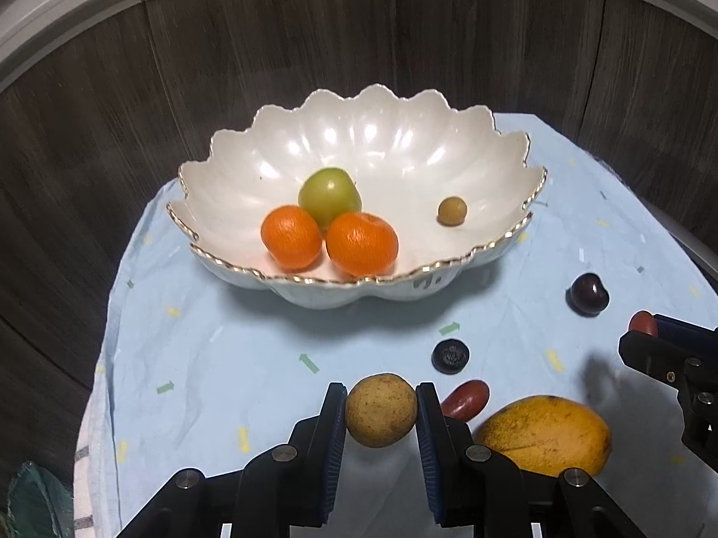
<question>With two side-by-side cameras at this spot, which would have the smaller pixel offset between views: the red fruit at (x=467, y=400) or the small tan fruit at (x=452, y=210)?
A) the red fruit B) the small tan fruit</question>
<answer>B</answer>
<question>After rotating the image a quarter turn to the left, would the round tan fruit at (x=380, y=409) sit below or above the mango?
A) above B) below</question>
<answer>B</answer>
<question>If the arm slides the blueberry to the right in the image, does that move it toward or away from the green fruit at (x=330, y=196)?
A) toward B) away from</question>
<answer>B</answer>
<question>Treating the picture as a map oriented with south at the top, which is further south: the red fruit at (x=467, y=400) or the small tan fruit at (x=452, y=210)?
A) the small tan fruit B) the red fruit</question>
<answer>A</answer>
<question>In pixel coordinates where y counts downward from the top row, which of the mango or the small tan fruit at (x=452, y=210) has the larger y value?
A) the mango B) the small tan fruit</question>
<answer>A</answer>
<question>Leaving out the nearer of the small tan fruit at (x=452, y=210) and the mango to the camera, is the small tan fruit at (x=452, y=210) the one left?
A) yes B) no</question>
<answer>A</answer>
